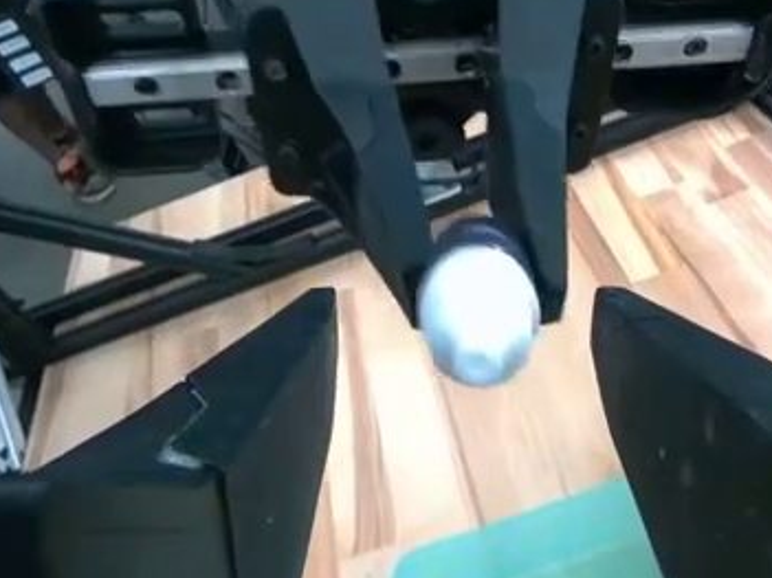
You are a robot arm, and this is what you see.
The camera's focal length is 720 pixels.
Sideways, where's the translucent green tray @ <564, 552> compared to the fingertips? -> Right 80 millimeters.
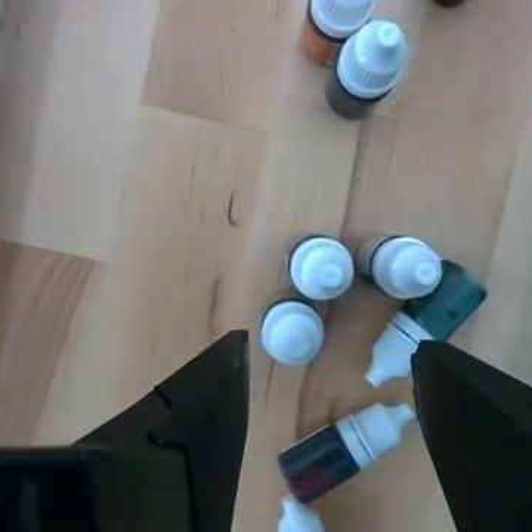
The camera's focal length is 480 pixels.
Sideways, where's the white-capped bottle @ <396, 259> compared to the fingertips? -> Right 17 millimeters.
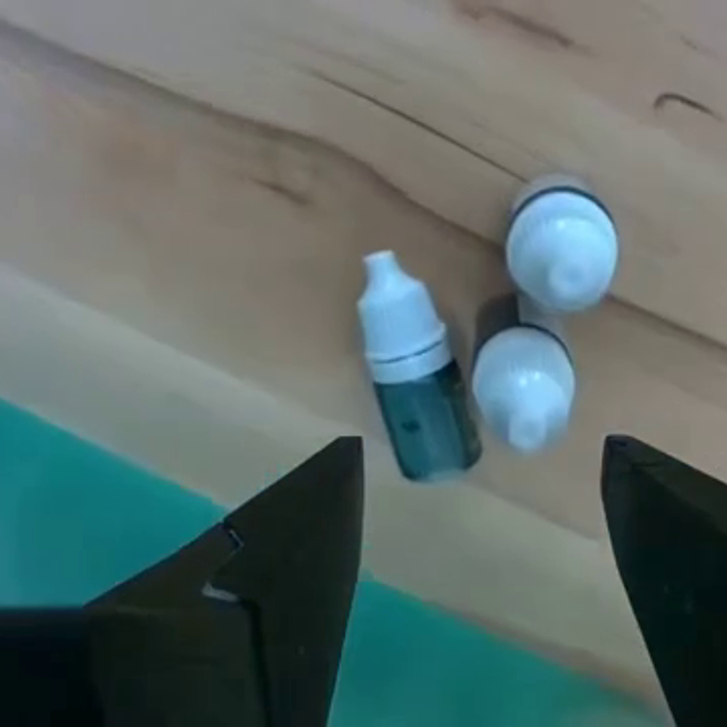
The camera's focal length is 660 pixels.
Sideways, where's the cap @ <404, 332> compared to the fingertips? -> Left 16 millimeters.
